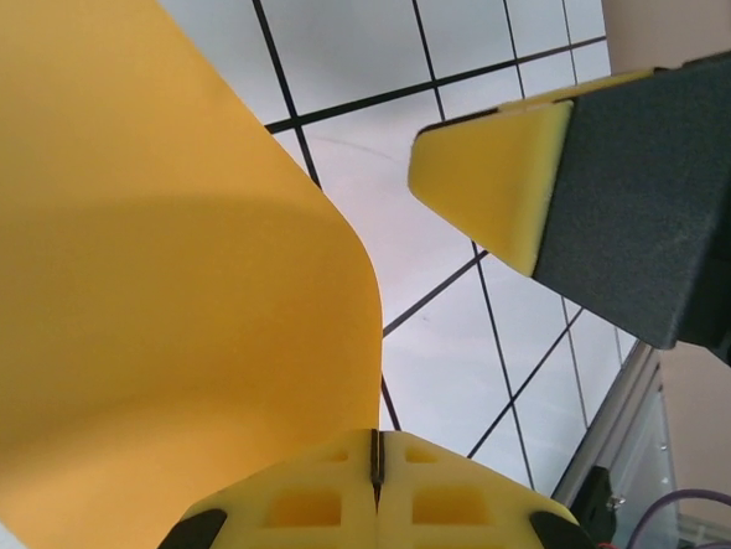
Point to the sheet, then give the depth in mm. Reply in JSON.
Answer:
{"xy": [162, 288], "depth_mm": 155}

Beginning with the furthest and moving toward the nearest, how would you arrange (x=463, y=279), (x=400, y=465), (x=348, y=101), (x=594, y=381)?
(x=594, y=381)
(x=463, y=279)
(x=348, y=101)
(x=400, y=465)

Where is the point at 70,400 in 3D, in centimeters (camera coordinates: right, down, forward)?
(-8.3, 3.5, 13.6)

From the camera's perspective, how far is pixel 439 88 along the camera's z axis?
262 millimetres

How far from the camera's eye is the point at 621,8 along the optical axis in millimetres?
447

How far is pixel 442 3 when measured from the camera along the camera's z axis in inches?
10.42

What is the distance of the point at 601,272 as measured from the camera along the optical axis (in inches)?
3.80

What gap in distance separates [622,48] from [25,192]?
0.51 m

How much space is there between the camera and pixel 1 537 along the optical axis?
0.13 m

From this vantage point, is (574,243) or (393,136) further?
(393,136)

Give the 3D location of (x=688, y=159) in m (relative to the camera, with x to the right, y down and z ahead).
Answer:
(0.056, -0.020, 0.083)

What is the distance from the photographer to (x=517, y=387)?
323mm

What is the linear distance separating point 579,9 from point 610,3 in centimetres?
7.5

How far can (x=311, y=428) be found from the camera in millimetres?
179

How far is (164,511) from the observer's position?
0.15 m

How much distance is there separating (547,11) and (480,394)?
0.923 feet

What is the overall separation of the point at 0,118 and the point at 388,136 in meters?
0.15
